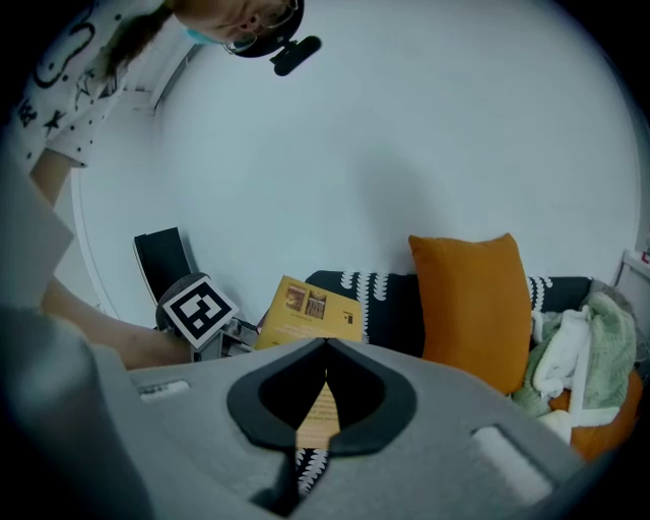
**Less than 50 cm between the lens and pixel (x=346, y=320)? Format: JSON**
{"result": true}

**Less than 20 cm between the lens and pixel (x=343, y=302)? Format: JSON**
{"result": false}

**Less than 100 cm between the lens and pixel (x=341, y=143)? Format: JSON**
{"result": true}

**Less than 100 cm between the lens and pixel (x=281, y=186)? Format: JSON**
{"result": true}

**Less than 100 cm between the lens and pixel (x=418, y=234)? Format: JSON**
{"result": true}

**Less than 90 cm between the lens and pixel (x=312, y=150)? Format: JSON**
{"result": true}

